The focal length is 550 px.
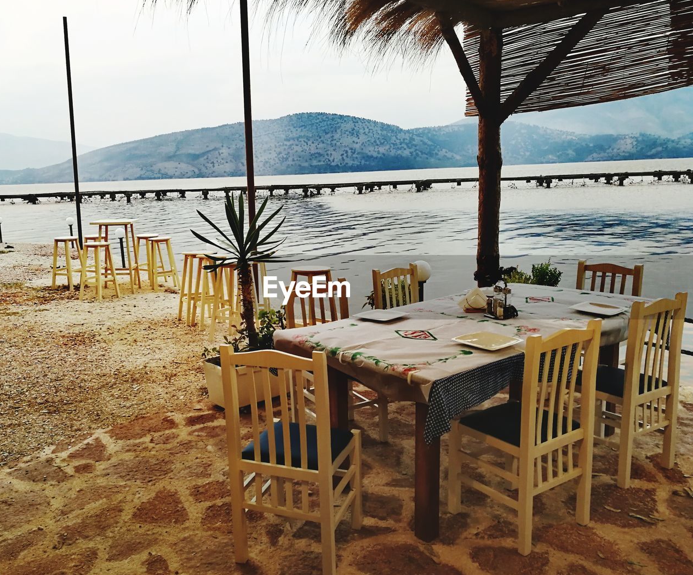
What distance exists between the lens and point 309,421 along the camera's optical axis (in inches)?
113

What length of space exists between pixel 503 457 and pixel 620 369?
28.0 inches

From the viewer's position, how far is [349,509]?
2.12 m

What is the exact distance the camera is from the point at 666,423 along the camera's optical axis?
235 cm

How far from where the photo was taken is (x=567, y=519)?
2035 mm

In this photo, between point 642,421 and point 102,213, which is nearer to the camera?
point 642,421

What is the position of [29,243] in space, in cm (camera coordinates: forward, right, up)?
(1328, -771, 107)

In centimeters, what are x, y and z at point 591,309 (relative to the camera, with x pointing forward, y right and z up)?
(245, 110, -10)

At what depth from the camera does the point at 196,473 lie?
242 centimetres

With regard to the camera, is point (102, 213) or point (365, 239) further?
point (102, 213)

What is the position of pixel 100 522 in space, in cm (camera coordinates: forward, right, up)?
(206, -93, -89)

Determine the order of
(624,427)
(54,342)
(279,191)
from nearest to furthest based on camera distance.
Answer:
(624,427) < (54,342) < (279,191)

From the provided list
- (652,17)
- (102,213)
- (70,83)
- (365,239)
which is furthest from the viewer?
(102,213)

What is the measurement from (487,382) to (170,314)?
4461mm

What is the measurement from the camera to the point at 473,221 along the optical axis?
21.2 meters

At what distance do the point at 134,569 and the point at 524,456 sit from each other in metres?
1.33

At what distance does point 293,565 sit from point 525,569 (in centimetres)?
75

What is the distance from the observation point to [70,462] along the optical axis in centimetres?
257

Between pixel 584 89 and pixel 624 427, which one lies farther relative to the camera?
pixel 584 89

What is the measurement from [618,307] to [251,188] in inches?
82.1

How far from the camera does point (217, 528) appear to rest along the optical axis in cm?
202

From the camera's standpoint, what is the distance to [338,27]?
3.49 metres

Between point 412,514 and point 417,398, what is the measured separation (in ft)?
1.96
